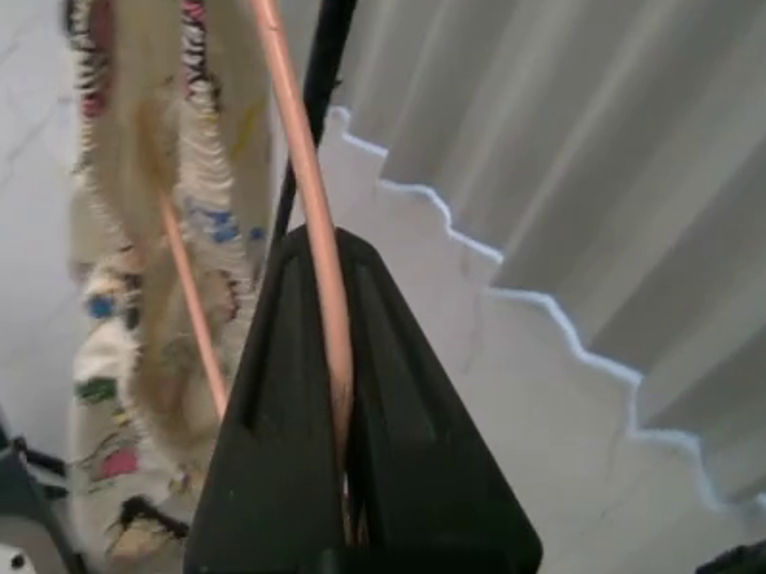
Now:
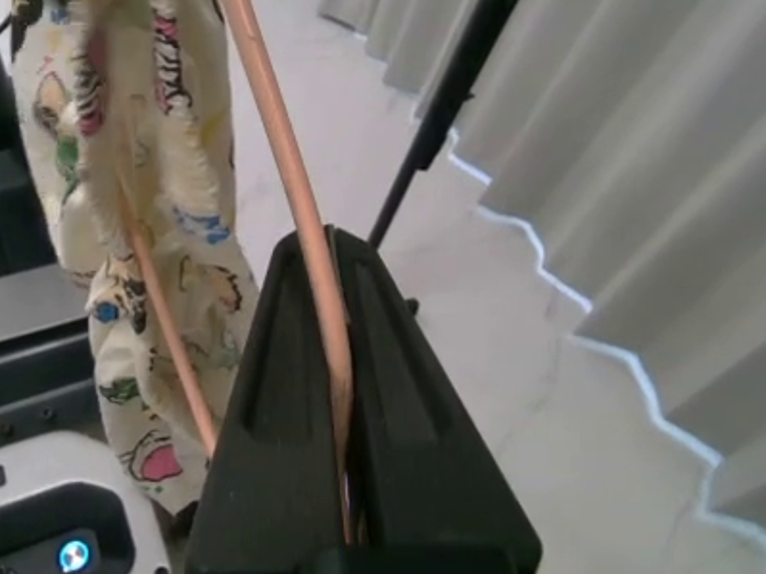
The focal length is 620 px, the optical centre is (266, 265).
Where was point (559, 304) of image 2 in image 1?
[472, 260]
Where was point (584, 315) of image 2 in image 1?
[496, 267]
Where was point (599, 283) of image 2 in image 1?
[505, 235]
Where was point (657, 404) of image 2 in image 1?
[577, 338]
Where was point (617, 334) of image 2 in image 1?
[529, 280]
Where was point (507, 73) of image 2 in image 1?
[382, 47]
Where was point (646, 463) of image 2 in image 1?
[576, 397]
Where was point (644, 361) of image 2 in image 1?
[559, 301]
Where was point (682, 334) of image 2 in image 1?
[586, 269]
